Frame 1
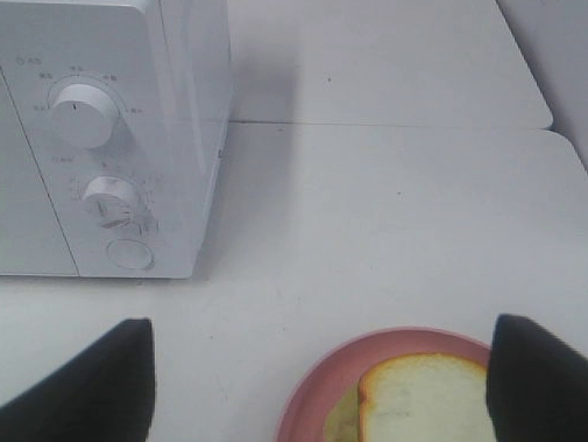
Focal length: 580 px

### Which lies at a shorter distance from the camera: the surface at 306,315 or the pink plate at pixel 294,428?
pink plate at pixel 294,428

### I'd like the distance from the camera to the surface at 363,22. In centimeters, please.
86.5

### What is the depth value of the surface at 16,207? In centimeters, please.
44.4

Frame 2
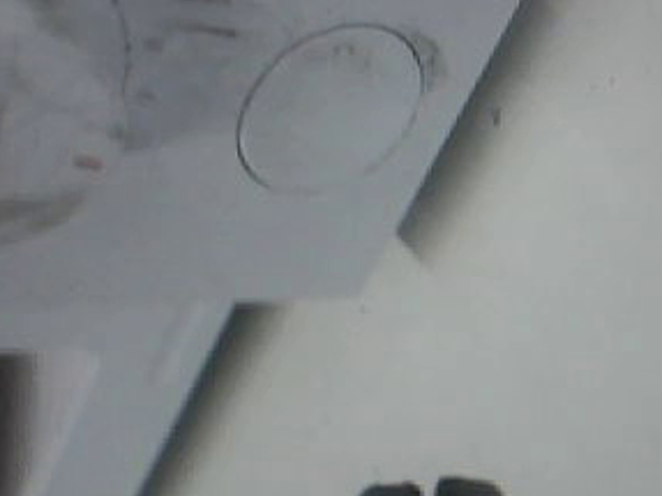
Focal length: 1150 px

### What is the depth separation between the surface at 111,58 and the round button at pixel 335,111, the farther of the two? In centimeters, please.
2.9

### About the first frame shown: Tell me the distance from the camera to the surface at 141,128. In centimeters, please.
38.8

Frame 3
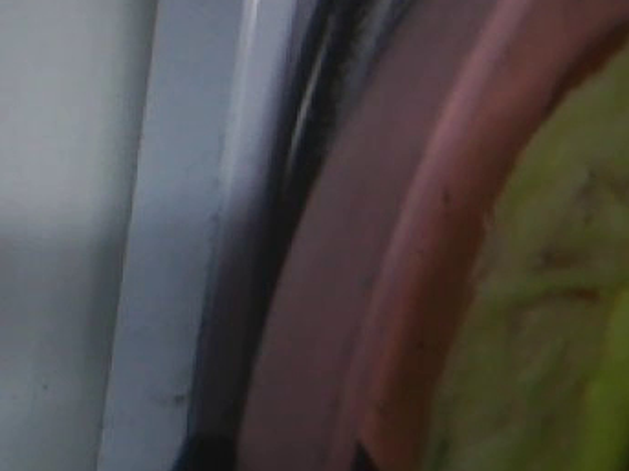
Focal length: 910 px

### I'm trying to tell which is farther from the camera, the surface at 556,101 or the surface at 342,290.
surface at 556,101

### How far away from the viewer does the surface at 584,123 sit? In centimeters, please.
13.3

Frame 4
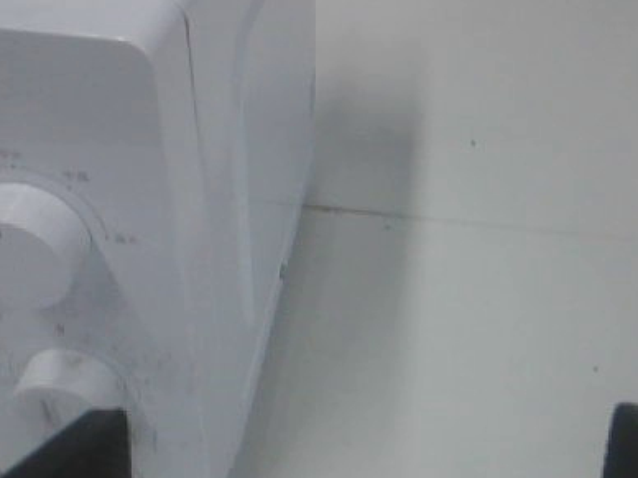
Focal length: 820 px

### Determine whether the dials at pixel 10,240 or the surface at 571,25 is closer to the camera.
dials at pixel 10,240

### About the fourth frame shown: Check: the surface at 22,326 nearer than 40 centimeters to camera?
Yes

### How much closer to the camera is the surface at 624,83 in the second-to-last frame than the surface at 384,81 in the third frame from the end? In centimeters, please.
6.7

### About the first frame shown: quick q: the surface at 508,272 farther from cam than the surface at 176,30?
Yes

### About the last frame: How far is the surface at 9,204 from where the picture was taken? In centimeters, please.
25.7

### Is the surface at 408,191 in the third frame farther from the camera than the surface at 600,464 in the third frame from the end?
No

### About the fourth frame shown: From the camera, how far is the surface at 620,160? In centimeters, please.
63.1

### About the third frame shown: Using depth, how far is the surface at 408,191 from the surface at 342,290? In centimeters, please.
1.2

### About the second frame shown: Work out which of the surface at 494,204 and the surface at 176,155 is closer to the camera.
surface at 176,155

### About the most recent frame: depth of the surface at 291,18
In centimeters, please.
46.2

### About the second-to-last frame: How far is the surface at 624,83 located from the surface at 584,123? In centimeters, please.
0.8

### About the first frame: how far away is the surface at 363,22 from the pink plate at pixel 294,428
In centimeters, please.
64.7

